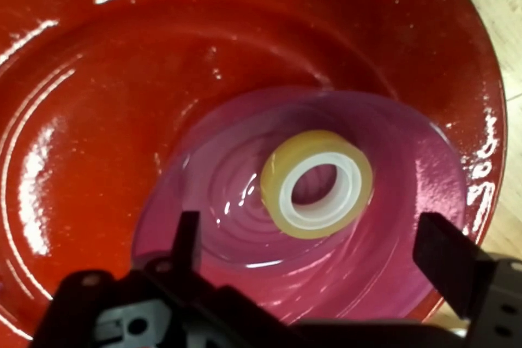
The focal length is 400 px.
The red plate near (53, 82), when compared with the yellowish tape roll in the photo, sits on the left.
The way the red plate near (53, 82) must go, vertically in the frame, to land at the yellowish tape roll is down.
